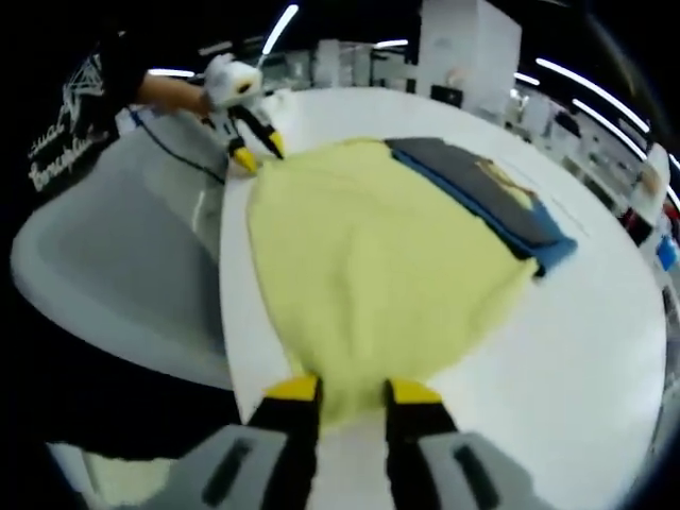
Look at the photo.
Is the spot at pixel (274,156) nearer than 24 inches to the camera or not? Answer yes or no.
Yes

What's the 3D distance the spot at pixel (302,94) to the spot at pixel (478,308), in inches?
59.7 inches

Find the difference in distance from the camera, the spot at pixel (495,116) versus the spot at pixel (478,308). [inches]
63.2 inches

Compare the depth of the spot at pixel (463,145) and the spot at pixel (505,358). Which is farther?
The spot at pixel (463,145)

